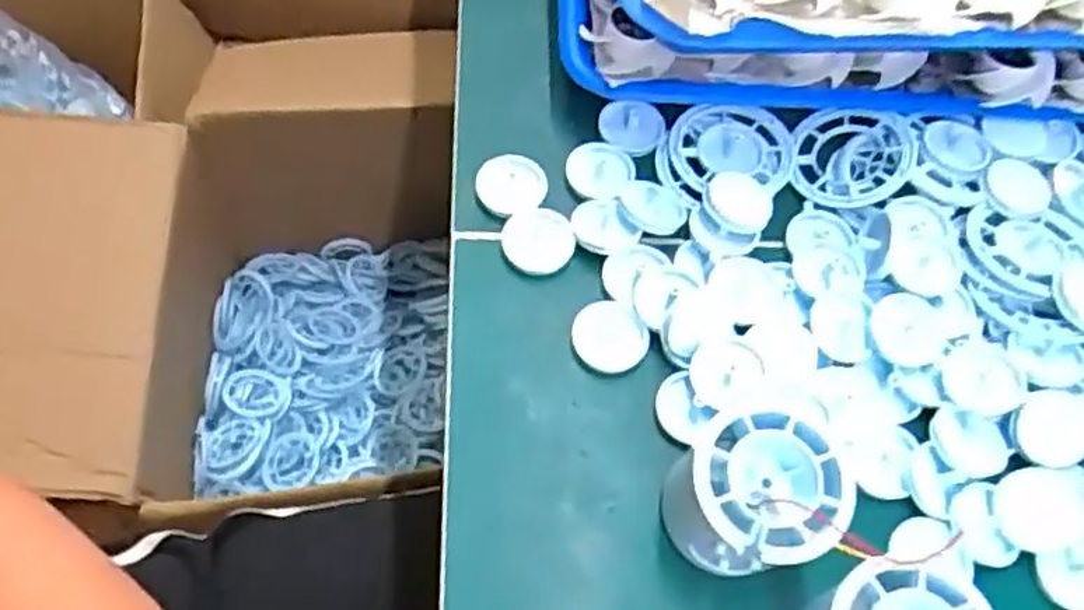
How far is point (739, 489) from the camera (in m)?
0.306
